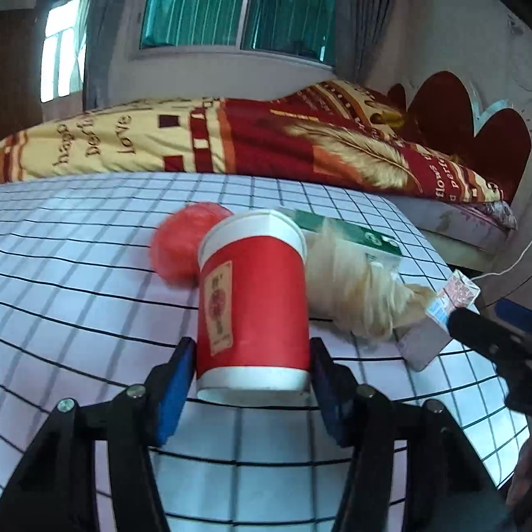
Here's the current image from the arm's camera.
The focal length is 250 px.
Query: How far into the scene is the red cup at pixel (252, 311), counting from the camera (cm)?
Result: 10.0 cm
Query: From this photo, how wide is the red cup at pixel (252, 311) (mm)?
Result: 51 mm
